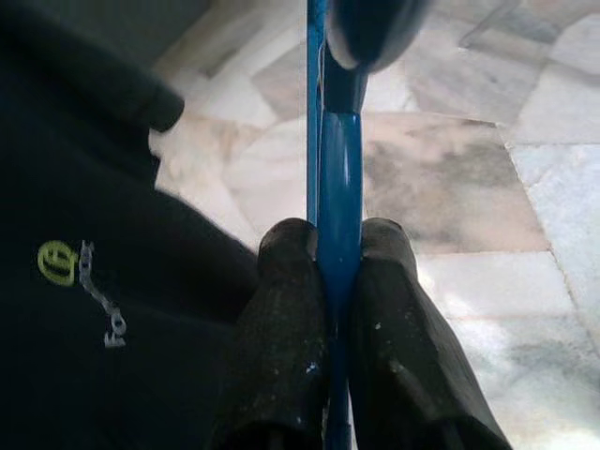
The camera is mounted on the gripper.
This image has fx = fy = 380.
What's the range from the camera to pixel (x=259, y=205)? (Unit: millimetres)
About 861 mm.

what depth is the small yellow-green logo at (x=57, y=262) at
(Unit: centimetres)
About 21.1 cm.

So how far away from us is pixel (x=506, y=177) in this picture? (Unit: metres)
About 0.732 m.

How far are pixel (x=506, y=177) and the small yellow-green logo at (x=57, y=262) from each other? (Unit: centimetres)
About 76.5 cm.

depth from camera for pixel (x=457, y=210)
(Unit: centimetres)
About 73.3 cm.

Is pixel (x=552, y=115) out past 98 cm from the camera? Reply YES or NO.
NO.

